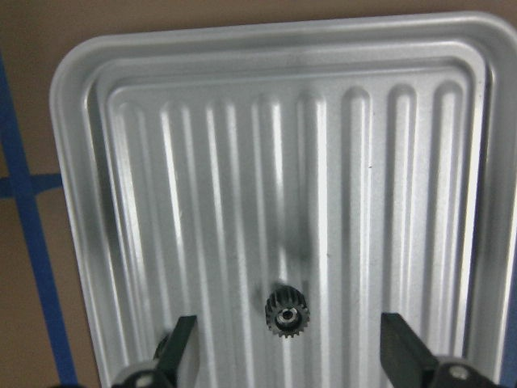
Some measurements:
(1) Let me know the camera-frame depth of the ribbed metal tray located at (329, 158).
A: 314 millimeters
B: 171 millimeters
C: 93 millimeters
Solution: B
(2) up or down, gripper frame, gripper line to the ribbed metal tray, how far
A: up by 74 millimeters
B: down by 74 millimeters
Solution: A
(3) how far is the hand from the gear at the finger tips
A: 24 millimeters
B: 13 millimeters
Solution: A
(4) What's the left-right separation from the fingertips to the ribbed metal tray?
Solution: Right by 19 millimeters.
